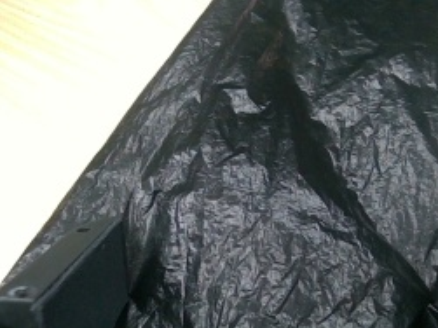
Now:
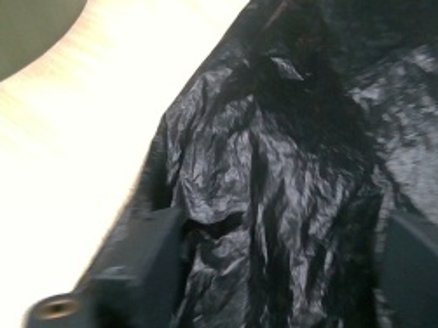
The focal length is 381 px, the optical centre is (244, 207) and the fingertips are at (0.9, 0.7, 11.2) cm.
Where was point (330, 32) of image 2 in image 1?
[298, 42]
